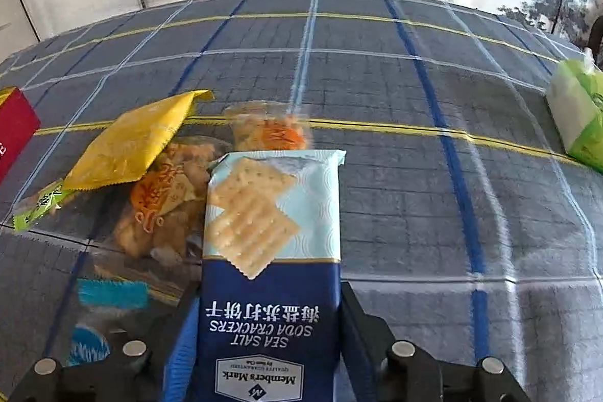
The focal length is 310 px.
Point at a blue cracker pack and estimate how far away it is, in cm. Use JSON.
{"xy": [263, 384], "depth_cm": 8.8}
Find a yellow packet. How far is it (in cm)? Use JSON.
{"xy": [121, 154], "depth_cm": 15.5}
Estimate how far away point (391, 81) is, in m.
0.225
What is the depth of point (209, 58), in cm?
27.5
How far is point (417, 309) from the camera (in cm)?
12.1
